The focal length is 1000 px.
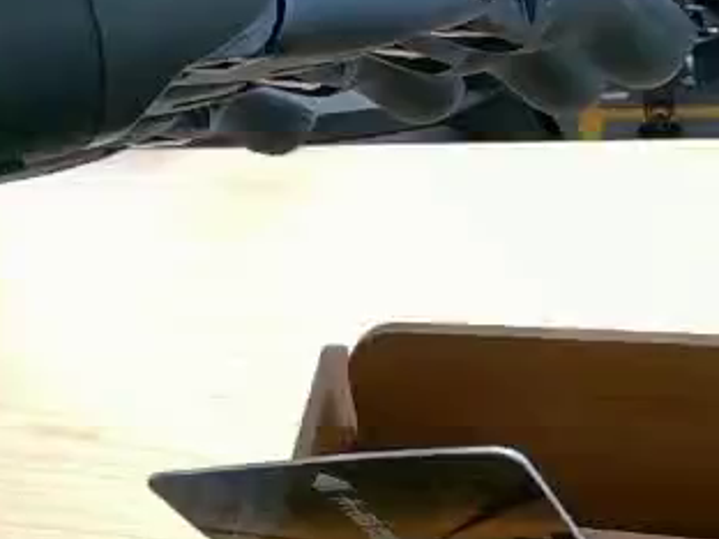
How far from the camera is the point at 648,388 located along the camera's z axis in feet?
0.524

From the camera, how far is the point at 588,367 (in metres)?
0.161

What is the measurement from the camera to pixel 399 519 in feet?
0.399

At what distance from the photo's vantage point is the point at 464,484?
0.368ft
